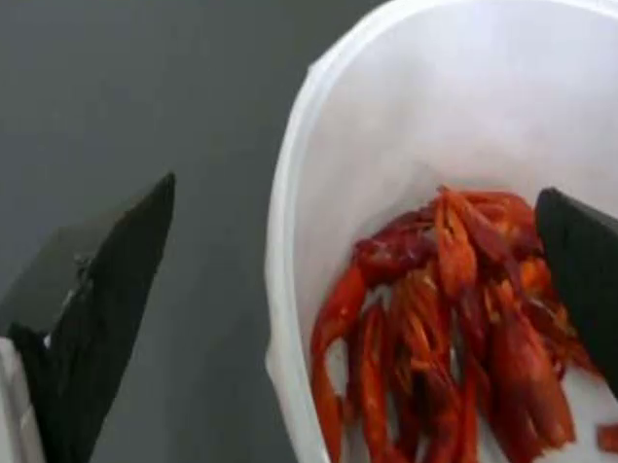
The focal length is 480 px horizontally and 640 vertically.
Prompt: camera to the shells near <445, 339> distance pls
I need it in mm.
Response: 185

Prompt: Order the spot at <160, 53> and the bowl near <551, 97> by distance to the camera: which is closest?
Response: bowl near <551, 97>

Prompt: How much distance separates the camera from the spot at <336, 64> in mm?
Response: 172

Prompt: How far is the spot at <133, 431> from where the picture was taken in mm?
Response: 201

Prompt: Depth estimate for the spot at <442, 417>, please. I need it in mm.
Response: 173

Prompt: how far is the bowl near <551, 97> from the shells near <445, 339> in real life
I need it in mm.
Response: 103

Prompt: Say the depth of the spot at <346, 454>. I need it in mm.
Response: 187

